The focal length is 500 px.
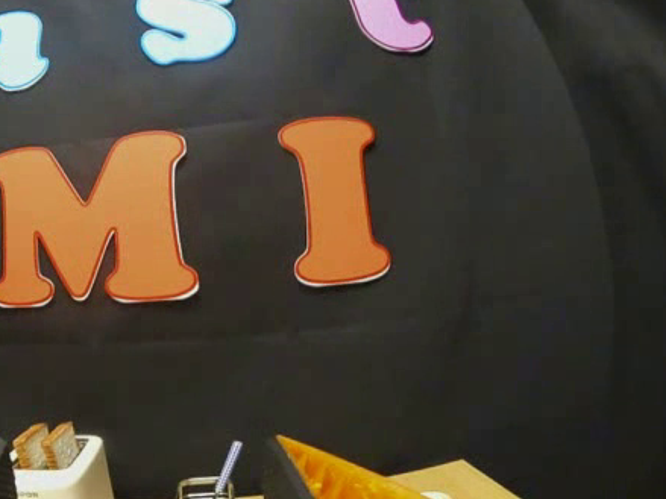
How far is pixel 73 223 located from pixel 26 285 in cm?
13.6

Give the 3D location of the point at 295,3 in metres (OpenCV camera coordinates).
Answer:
(-0.031, -0.521, 0.835)

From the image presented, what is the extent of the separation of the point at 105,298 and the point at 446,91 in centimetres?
69.7

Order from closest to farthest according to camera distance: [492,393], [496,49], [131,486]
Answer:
[131,486] → [492,393] → [496,49]

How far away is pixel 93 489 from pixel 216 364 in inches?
10.80

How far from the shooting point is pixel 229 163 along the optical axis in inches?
28.96

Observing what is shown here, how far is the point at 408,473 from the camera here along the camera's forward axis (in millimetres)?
723

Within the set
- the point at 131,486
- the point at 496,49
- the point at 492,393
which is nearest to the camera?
the point at 131,486

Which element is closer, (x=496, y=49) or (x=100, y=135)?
(x=100, y=135)

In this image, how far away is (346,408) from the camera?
0.718 meters

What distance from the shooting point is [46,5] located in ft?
2.525

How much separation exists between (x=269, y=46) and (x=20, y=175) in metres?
0.498

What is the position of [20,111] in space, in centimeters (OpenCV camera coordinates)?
(-52.1, -28.4, 70.6)

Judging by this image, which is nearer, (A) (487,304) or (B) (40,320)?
(B) (40,320)

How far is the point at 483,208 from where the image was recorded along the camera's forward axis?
0.802 m

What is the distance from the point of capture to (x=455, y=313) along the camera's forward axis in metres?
0.767

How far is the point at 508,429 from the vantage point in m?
0.765

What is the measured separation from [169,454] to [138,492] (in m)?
0.092

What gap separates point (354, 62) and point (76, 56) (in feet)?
1.630

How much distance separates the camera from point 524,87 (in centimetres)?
87.4

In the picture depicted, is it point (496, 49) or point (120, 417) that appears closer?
point (120, 417)

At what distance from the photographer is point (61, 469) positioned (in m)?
0.437

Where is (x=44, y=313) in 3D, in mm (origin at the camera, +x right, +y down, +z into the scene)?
(-426, 115, 652)
